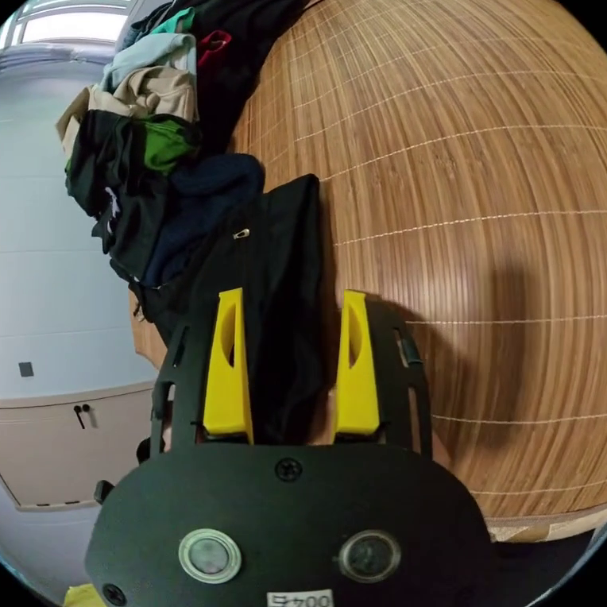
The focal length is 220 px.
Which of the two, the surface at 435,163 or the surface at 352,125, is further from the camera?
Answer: the surface at 352,125
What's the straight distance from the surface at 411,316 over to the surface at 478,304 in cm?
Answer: 5.8 cm
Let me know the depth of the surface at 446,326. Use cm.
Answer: 16.2 cm
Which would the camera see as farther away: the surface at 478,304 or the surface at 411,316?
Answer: the surface at 411,316
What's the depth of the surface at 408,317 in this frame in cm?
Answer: 18.4 cm
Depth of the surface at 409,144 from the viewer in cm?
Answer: 17.0 cm
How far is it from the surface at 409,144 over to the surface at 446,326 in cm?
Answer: 17.3 cm
